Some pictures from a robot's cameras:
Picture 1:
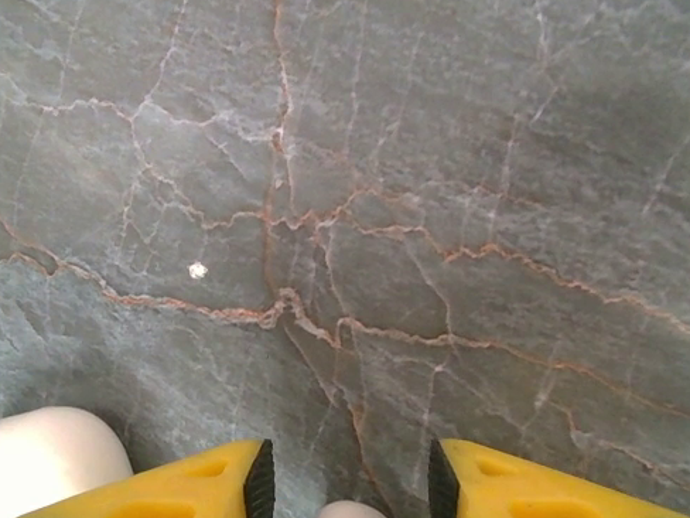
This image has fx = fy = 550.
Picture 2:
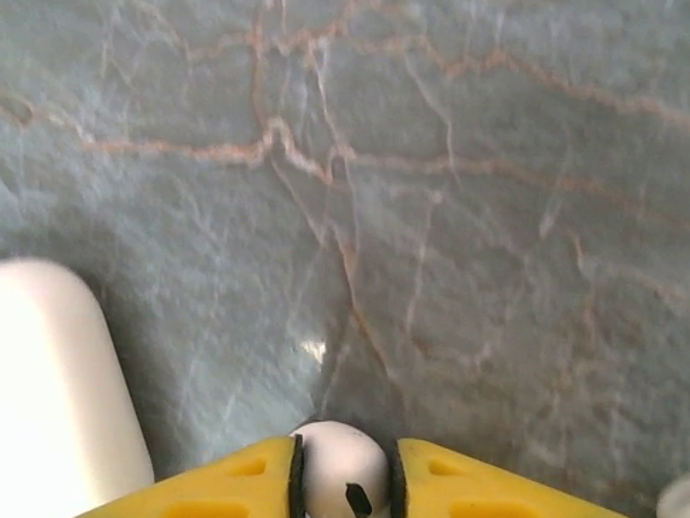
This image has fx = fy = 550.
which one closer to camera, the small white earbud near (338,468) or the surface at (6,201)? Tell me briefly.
Should be the small white earbud near (338,468).
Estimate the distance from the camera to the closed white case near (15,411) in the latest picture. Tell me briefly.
9.7 cm or so.
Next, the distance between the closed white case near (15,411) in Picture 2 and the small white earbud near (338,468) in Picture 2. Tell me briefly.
It comes to 5.8 cm.
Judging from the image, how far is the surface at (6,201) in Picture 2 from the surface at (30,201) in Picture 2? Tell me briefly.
Approximately 0.7 cm.
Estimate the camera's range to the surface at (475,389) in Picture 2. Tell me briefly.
Close to 8.8 cm.
